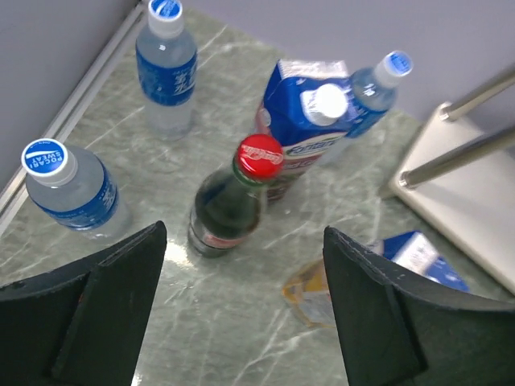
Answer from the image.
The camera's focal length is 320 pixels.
Q: Figure out whether the bottle at 165,44 lies left or right of the hand.
A: left
Q: how far forward must the claw go to be level with the bottle at 165,44
[cm]
A: 21.6
Q: How far must I push the gripper forward so the fingertips line up with the red cap, in cm?
A: 4.2
Q: What is the lateral distance, with direction, from the gripper tips to the red cap, in cm?
A: right: 0.7
